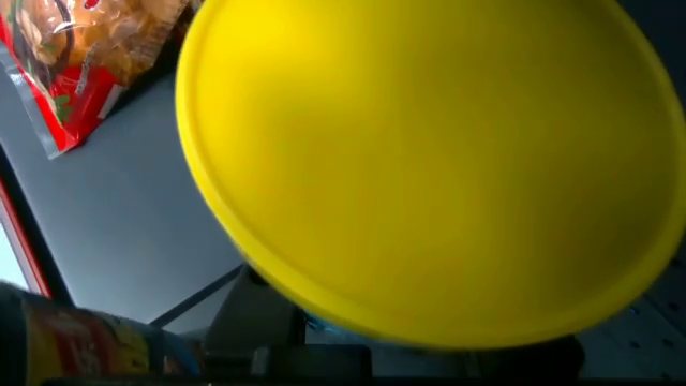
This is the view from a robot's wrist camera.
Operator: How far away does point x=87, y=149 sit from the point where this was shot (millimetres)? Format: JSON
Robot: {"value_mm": 283}
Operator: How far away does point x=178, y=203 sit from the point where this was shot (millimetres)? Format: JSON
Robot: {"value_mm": 272}
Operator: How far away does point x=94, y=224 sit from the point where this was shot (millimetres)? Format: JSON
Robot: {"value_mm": 256}
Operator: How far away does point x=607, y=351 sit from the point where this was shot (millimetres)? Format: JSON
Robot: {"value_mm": 257}
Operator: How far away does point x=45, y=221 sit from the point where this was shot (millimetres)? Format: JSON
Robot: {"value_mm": 253}
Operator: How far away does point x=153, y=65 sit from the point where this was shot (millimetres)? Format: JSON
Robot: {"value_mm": 303}
